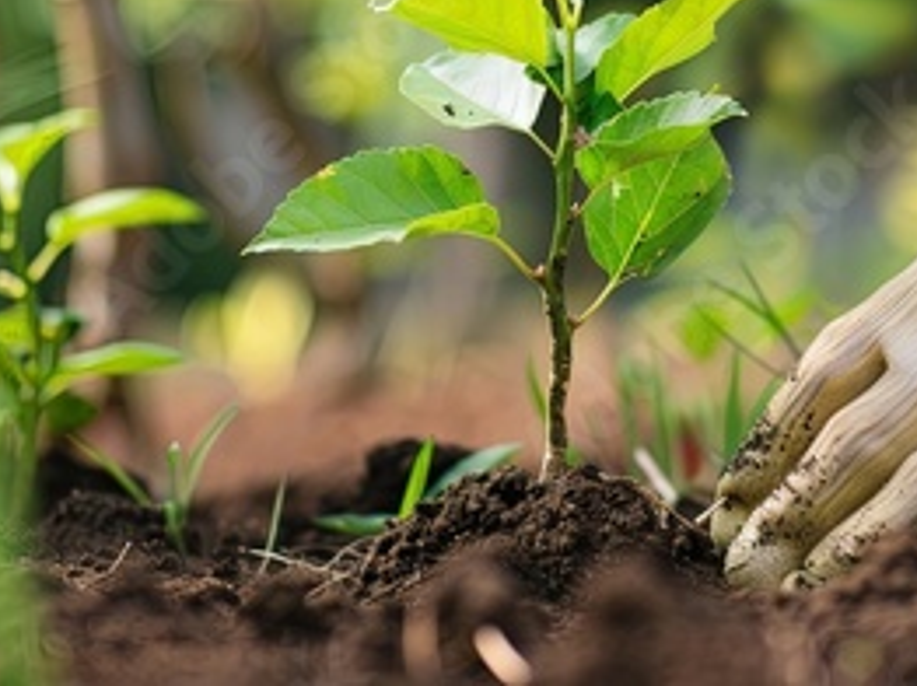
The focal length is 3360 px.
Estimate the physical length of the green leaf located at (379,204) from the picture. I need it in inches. 2.6
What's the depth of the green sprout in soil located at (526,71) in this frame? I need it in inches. 35.6
